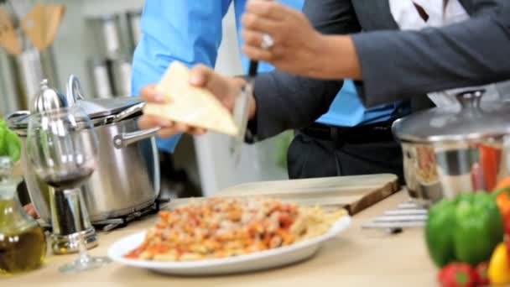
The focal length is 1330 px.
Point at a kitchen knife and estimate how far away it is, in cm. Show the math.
Location: (242, 113)
Edge pixels: (234, 164), (252, 60)
Apparent size = √((252 − 234)² + (164 − 60)²) = 106 px
Actual size ≈ 15.1 cm
Distance = focal length × actual size / apparent size = 1330 × 15.1 / 106 = 189.5 cm
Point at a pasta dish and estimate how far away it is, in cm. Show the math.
Location: (230, 228)
Edge pixels: (124, 255), (346, 213)
Apparent size = √((346 − 124)² + (255 − 213)²) = 226 px
Actual size ≈ 31.2 cm
Distance = focal length × actual size / apparent size = 1330 × 31.2 / 226 = 183.6 cm
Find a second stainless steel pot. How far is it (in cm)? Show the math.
Location: (115, 160)
Edge pixels: (24, 172), (157, 153)
Apparent size = √((157 − 24)² + (172 − 153)²) = 134 px
Actual size ≈ 22.3 cm
Distance = focal length × actual size / apparent size = 1330 × 22.3 / 134 = 221.3 cm
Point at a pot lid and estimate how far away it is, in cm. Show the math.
Location: (78, 100)
Edge pixels: (7, 117), (142, 105)
Apparent size = √((142 − 7)² + (117 − 105)²) = 136 px
Actual size ≈ 22.4 cm
Distance = focal length × actual size / apparent size = 1330 × 22.4 / 136 = 219.1 cm
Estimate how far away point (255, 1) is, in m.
1.823
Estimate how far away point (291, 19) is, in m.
1.834
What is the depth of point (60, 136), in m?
2.013
